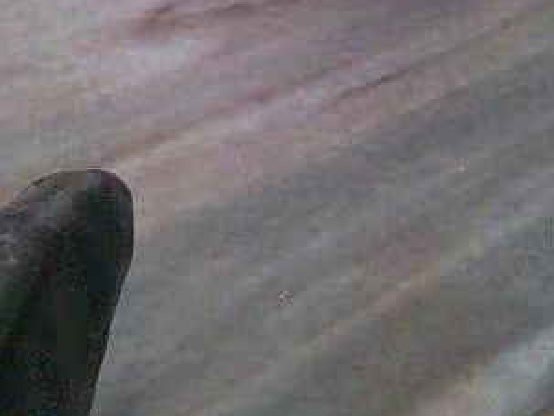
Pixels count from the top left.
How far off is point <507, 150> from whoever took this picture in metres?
I'd say 0.161 m.
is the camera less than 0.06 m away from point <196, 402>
no
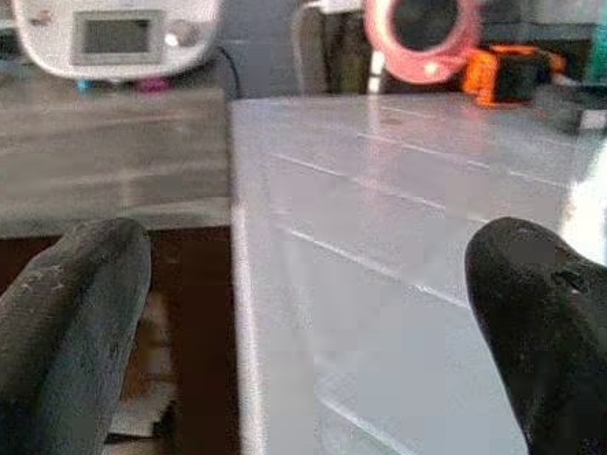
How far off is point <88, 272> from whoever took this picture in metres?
I'd say 0.074 m.
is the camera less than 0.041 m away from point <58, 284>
no
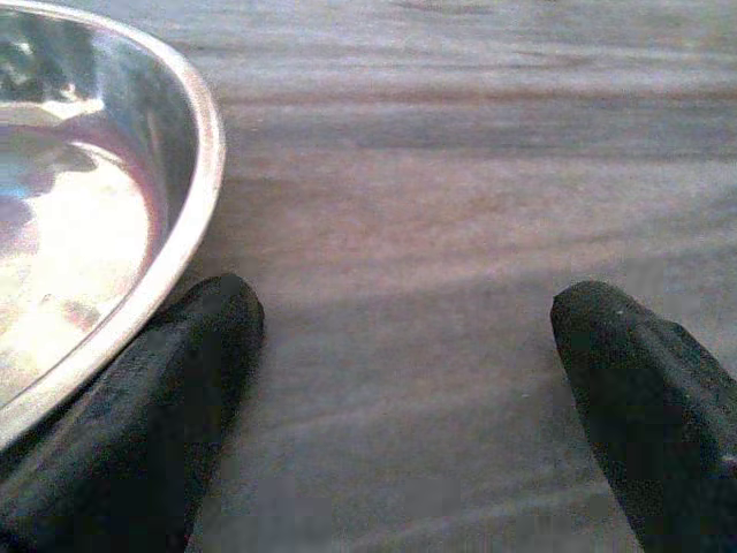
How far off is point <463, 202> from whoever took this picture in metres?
I'd say 0.130 m.
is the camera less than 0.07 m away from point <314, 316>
no
